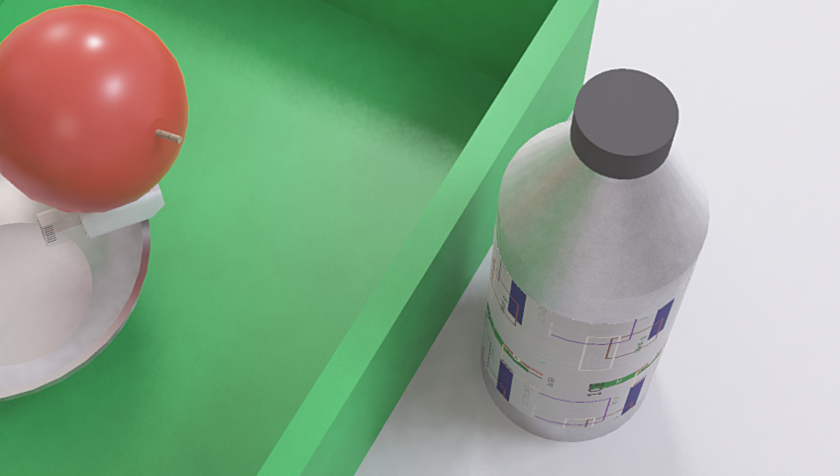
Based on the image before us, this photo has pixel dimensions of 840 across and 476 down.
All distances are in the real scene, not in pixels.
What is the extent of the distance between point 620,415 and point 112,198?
0.202 metres

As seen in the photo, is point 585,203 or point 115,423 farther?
point 115,423

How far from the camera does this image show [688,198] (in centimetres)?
44.1

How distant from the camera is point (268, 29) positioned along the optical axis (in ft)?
2.090

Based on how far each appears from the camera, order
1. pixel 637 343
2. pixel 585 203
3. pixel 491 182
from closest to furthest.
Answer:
pixel 585 203, pixel 637 343, pixel 491 182

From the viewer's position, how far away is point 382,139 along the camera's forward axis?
0.610 m

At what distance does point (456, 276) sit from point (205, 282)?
0.339ft

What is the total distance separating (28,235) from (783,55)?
1.097ft

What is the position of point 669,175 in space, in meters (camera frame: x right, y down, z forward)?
(0.075, -0.019, 0.430)

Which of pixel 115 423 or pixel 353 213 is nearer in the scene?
pixel 115 423

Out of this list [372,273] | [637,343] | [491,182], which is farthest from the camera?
[372,273]

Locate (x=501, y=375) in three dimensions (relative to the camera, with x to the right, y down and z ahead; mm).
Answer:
(30, 50, 528)

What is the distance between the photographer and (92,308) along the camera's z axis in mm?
563

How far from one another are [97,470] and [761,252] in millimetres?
278

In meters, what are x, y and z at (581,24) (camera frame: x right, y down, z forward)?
(0.063, -0.083, 0.556)

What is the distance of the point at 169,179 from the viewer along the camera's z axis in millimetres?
599

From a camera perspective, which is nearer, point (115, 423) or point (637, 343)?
point (637, 343)

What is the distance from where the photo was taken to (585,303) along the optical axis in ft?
1.462

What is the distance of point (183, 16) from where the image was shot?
0.640 metres

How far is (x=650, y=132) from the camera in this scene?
1.336 feet

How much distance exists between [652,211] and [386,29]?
24.0cm

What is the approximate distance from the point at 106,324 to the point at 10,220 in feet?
0.230

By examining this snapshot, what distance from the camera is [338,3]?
2.099ft
